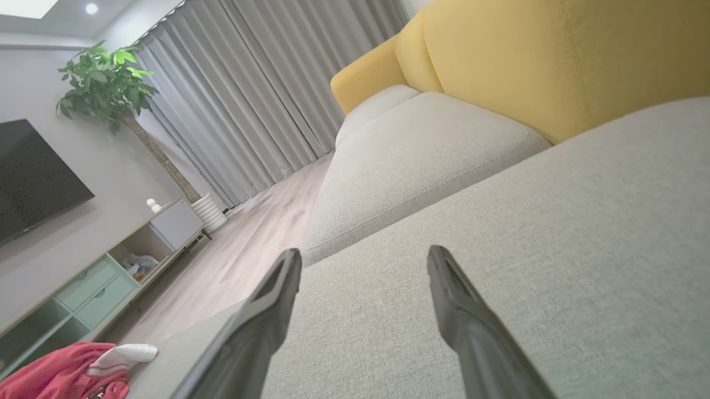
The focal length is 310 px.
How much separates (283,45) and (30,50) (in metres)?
2.19

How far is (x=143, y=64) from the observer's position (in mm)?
3561

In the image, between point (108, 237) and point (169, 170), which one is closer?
point (108, 237)

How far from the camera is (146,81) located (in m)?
3.19

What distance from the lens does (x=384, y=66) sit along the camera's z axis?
263.9 cm

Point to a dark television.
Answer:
(5, 182)

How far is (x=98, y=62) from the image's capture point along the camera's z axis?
9.268 feet

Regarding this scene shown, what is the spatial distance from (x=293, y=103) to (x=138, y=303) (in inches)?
97.70

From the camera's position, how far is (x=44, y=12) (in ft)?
8.28

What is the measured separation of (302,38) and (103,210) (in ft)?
8.11

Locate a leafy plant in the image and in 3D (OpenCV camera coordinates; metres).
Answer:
(108, 82), at (-2.119, -1.004, 2.772)

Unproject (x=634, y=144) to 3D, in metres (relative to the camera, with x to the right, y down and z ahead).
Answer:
(0.296, -0.059, 0.325)

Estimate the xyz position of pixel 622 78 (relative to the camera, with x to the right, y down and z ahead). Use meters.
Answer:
(0.401, -0.182, 0.469)

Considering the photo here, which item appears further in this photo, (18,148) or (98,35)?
(98,35)

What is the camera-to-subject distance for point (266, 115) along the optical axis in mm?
3678

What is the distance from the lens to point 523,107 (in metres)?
0.66

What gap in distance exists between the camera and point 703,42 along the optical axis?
0.44 m

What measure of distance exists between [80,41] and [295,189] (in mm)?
2693

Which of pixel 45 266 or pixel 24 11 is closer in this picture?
pixel 45 266
